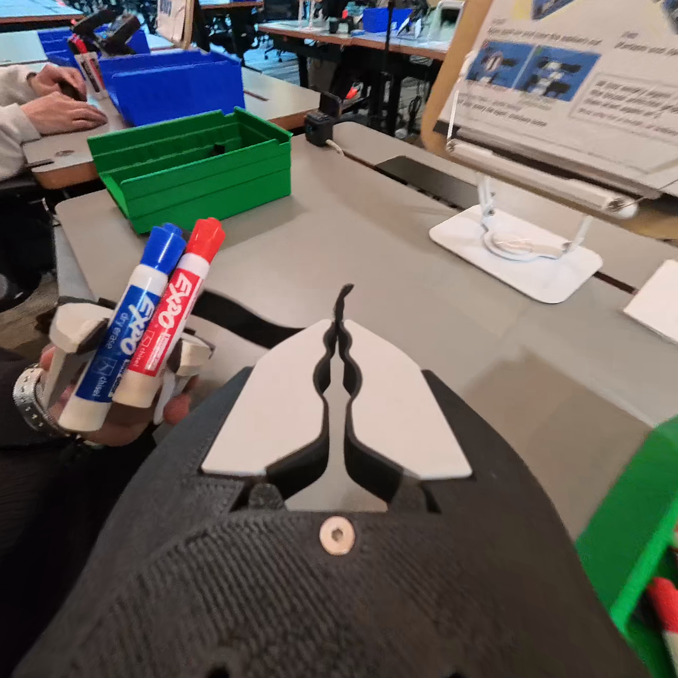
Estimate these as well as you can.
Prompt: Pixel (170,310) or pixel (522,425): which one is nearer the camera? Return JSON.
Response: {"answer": "pixel (170,310)"}

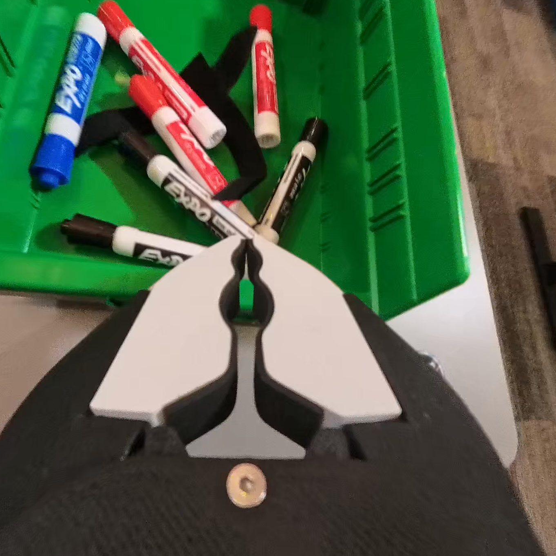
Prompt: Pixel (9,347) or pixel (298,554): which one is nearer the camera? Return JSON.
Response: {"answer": "pixel (298,554)"}

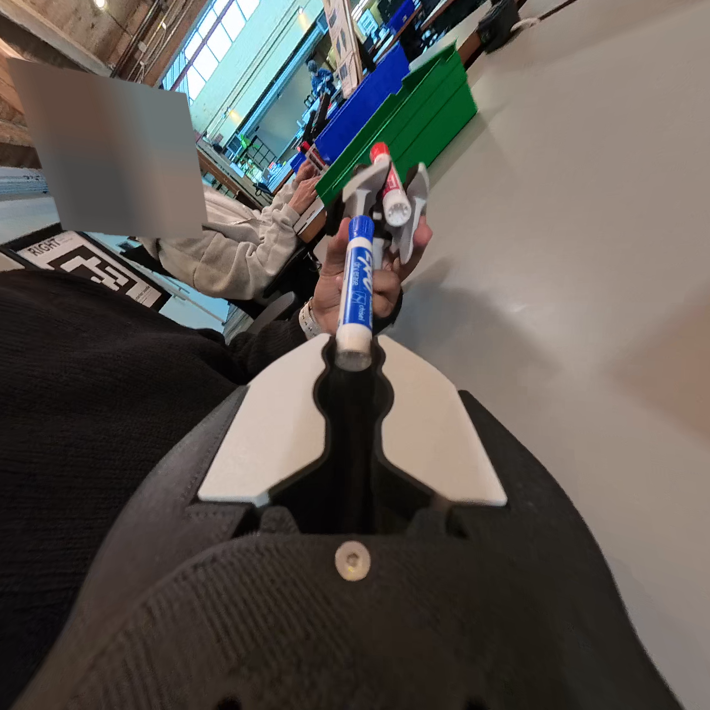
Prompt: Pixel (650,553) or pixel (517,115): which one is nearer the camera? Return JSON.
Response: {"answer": "pixel (650,553)"}

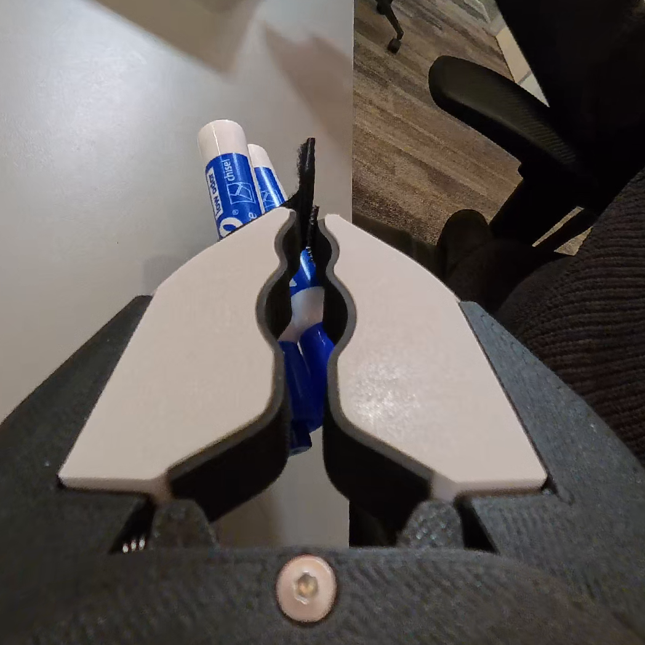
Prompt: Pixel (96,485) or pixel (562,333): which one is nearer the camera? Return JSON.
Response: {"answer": "pixel (96,485)"}

